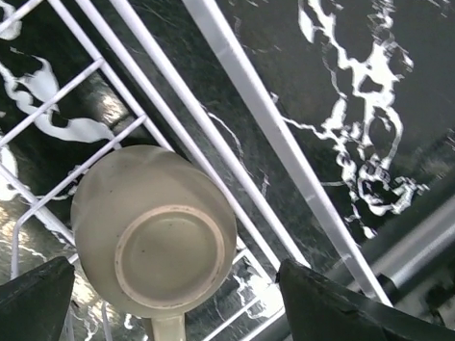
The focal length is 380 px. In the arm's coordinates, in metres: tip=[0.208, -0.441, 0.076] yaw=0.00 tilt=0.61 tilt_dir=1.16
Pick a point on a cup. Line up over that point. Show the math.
Cup: at (155, 234)
Where the gripper would land: (174, 267)
Error right in the image: about -0.011 m
Error up in the image: about 0.020 m
Image right, in the arm's axes = (cos(yaw), sin(yaw)) = (cos(0.00), sin(0.00)) = (1.000, 0.000)
Image up, in the arm's axes = (-sin(yaw), cos(yaw)) = (0.000, 1.000)
Move = error right * image right + error up * image up = -0.011 * (1.000, 0.000) + 0.020 * (0.000, 1.000) = (-0.011, 0.020) m
Target = tip + move = (0.208, -0.441) + (-0.011, 0.020) = (0.197, -0.421) m
Distance to move = sqrt((-0.011)^2 + 0.020^2) = 0.023 m
Lined up to begin with (within 0.02 m)? 0.023 >= 0.02, so no
